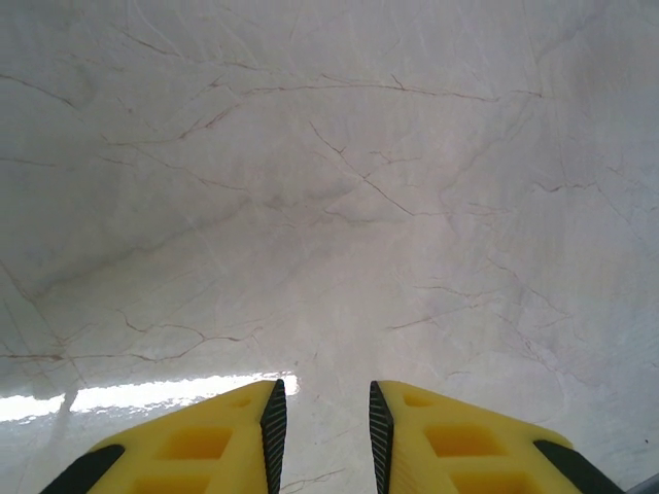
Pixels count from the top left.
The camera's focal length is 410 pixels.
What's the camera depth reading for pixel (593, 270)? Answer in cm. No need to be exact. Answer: 27
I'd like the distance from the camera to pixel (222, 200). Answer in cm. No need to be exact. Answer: 13
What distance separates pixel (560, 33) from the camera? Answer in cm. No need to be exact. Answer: 21
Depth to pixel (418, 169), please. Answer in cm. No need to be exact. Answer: 17
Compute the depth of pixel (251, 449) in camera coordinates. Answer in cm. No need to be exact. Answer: 6
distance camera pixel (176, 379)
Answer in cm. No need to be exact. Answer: 13
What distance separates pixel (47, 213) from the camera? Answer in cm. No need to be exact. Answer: 10
